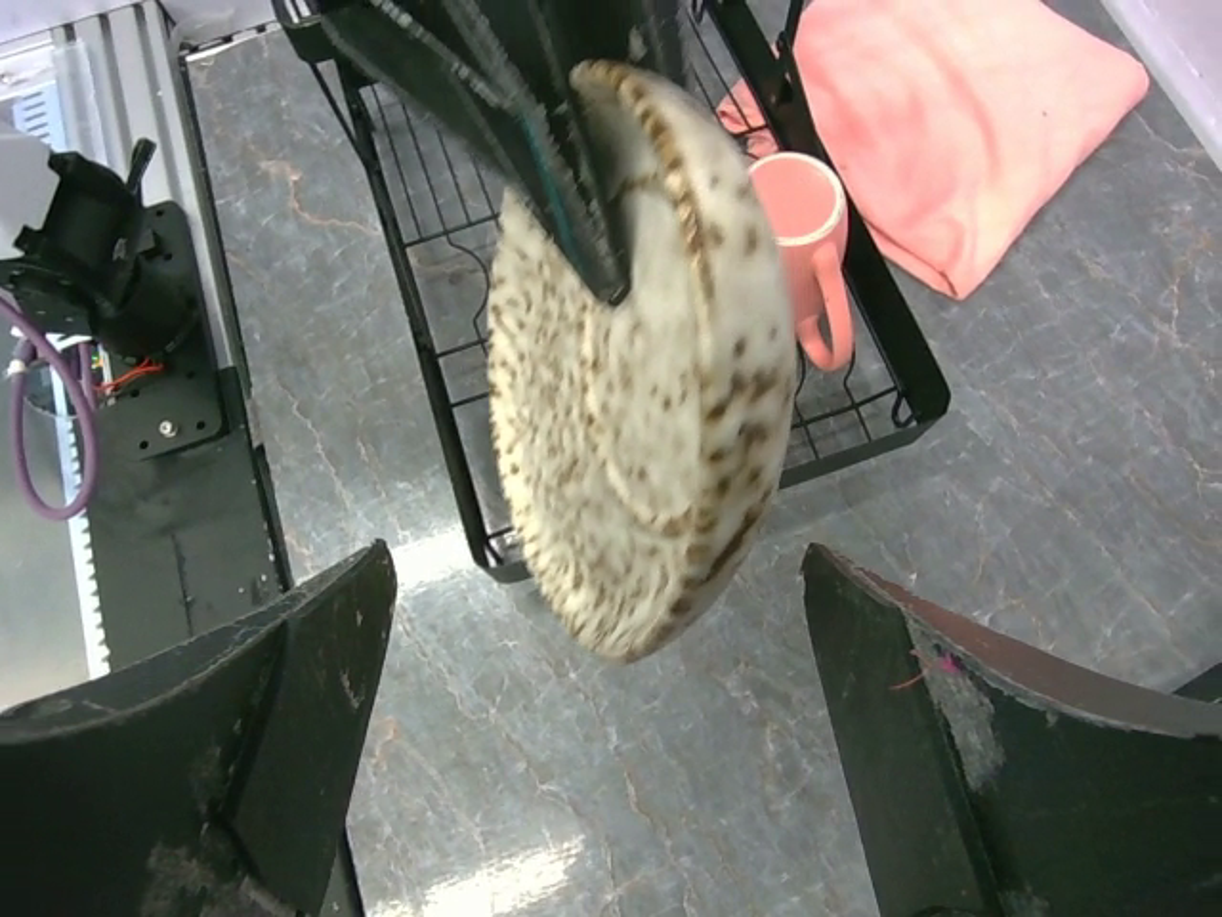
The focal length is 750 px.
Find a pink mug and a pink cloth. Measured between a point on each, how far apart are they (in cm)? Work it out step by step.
Pink mug: pixel (799, 191), depth ≈ 39.4 cm
Pink cloth: pixel (957, 109), depth ≈ 51.8 cm
Offset across the image ≈ 17.7 cm
Depth offset = 51.8 − 39.4 = 12.4 cm
Distance = √(offset across the image² + depth offset²) = √(17.7² + 12.4²) = 21.6 cm
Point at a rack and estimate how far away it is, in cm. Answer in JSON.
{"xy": [860, 411], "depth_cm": 48.8}
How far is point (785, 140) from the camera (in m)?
0.508
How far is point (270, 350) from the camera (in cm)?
52.8
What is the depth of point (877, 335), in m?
0.480
